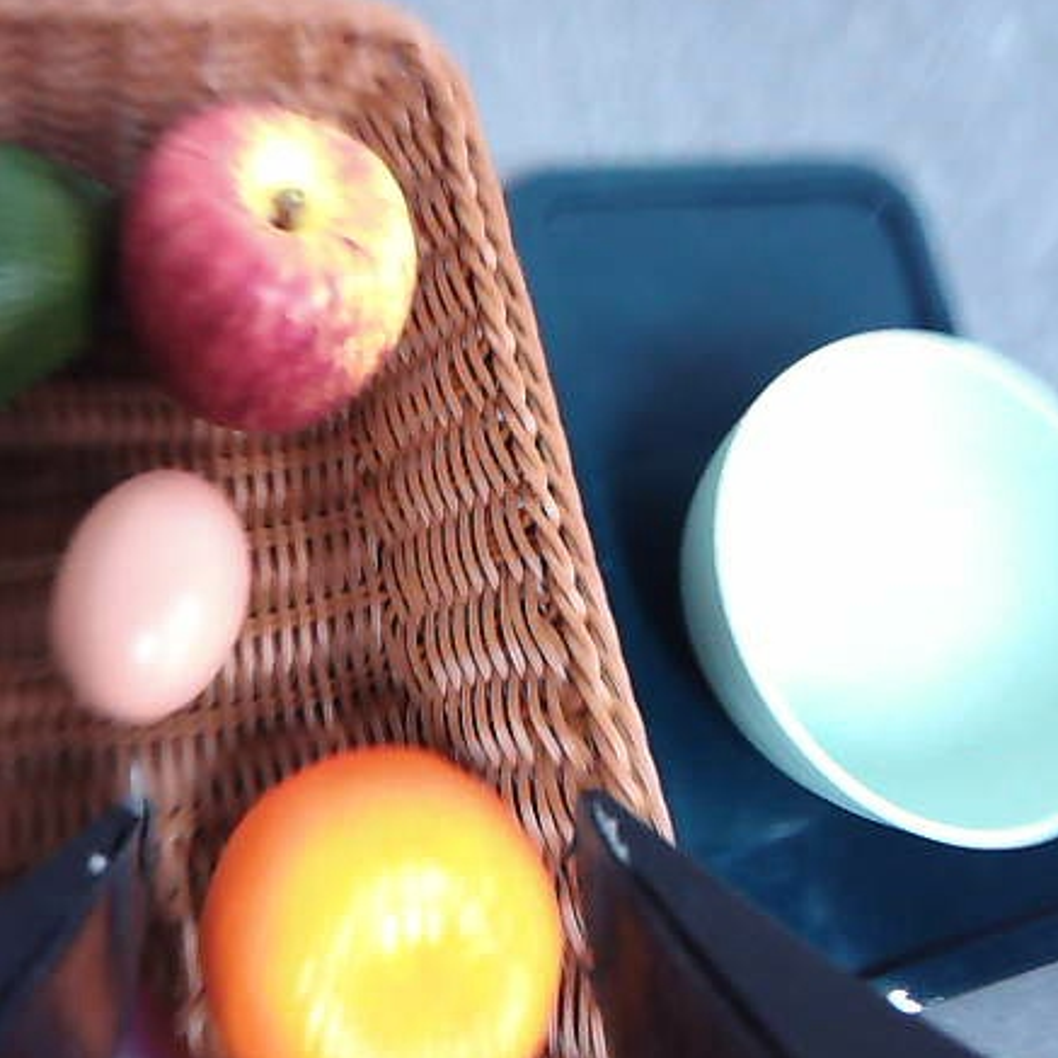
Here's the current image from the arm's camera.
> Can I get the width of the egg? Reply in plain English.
Best guess: 43 mm.
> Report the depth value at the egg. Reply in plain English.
Roughly 245 mm.
